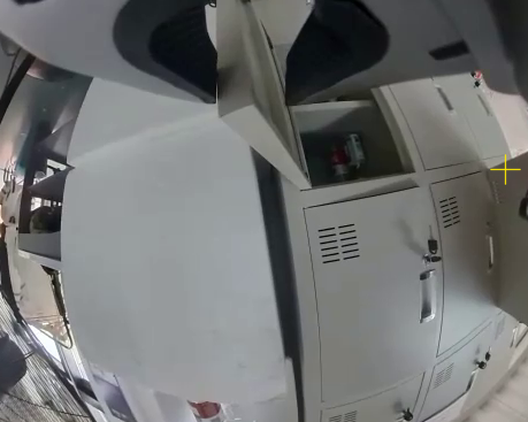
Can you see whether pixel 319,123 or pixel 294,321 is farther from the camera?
pixel 319,123
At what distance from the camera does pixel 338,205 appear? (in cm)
30.5 centimeters
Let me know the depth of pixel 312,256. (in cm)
30.2 centimeters
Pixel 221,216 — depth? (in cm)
25.6 centimeters
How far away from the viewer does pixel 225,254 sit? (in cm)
25.0 centimeters
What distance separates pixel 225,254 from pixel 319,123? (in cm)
43.8 centimeters
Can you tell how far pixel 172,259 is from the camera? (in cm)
25.3 centimeters
